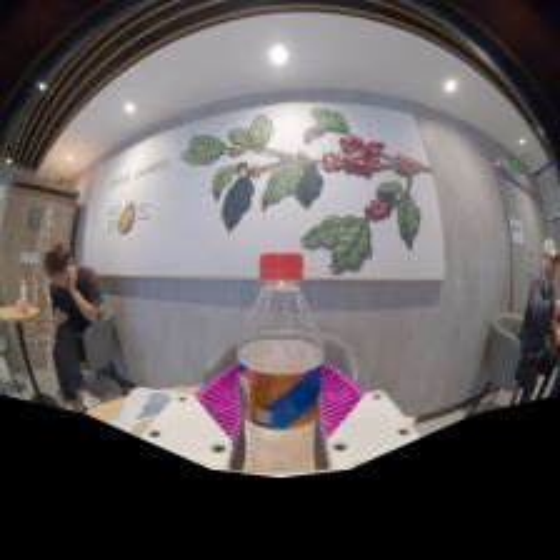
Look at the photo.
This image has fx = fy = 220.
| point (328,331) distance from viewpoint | 117.5 centimeters. |
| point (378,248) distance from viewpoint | 108.6 centimeters. |
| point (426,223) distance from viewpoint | 103.3 centimeters. |
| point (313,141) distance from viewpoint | 111.6 centimeters. |
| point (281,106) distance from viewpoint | 114.5 centimeters. |
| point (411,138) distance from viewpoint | 101.0 centimeters. |
